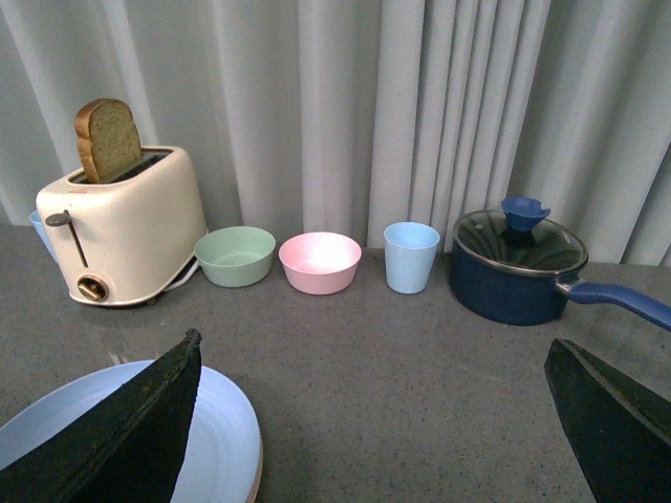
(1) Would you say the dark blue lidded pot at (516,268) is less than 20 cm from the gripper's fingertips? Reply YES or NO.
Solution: NO
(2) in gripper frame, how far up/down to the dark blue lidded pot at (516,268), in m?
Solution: Down: 0.185 m
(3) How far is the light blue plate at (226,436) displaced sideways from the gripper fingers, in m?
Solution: Left: 0.104 m
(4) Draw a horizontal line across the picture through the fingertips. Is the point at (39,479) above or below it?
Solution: Below
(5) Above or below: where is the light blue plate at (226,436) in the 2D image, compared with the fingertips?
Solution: Below
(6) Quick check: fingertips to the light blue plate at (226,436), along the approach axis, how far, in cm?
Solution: Approximately 16.1 cm
